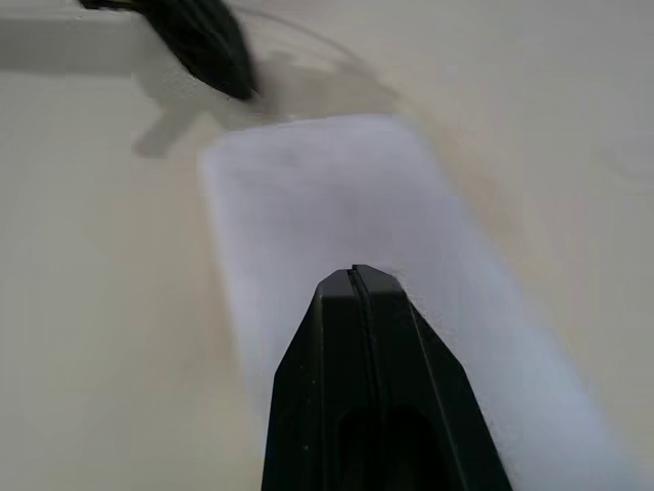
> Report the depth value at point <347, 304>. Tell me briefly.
Close to 0.071 m.
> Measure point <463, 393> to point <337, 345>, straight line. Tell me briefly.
The distance is about 0.020 m.
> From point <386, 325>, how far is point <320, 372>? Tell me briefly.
It's about 0.014 m.
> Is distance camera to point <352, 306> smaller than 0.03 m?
no
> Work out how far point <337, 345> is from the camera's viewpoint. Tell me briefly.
It's roughly 0.065 m from the lens.
